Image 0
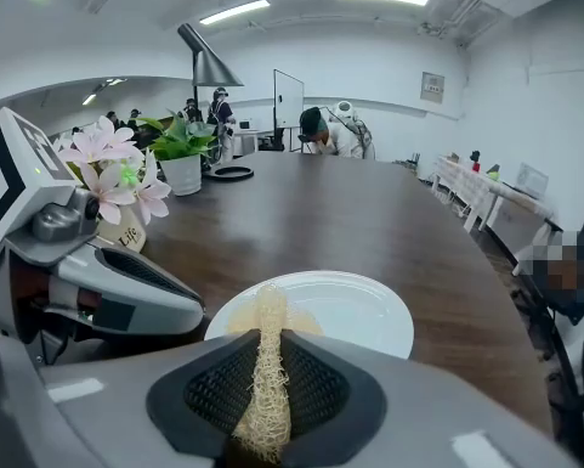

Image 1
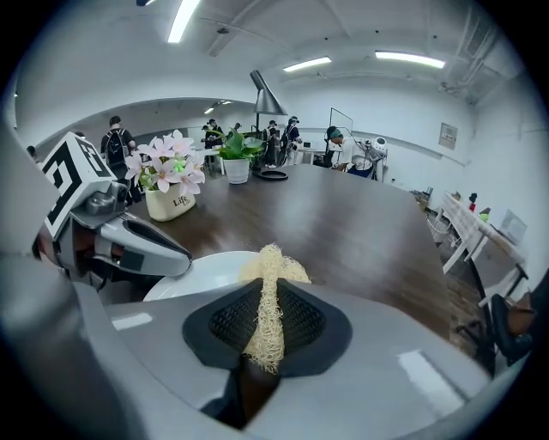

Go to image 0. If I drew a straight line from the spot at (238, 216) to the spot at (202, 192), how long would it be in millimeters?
I get 189 millimetres.
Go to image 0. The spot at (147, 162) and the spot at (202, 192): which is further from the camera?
The spot at (202, 192) lies farther out.
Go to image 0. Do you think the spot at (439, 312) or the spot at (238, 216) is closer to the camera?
That would be the spot at (439, 312).
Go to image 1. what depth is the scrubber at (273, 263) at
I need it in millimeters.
Approximately 105 millimetres.
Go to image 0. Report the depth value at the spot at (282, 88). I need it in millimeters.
Around 2581 millimetres.
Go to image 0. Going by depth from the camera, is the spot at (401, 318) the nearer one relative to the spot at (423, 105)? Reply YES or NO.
YES
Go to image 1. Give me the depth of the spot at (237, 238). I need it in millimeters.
Approximately 224 millimetres.
